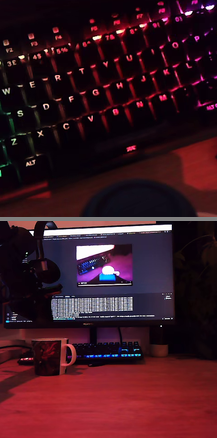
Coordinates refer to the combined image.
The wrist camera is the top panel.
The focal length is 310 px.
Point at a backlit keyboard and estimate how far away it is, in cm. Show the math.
Location: (110, 89)
Endpoints: (118, 2), (158, 152)
Size in pixels = √((158 − 118)² + (152 − 2)²) = 155 px
Actual size ≈ 12.4 cm
Distance = focal length × actual size ÷ size in pixels = 310 × 12.4 ÷ 155 = 24.8 cm
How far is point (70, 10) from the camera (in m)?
0.24
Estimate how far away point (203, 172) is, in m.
0.25
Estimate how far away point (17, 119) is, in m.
0.22
